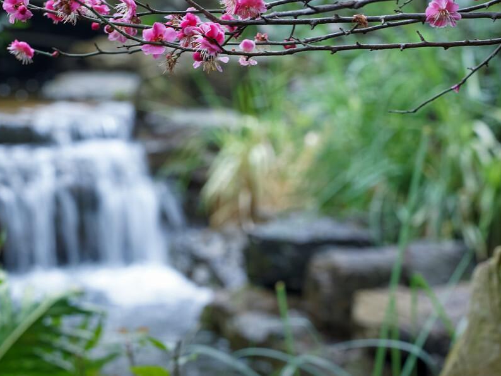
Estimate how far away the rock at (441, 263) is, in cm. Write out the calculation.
Endpoints: (402, 264), (473, 263)
Physical size ≈ 33.3 cm
Apparent size = √((473 − 402)² + (264 − 263)²) = 71 px
Focal length ≈ 670 px
Depth = focal length × physical size / apparent size = 670 × 33.3 / 71 = 314.2 cm
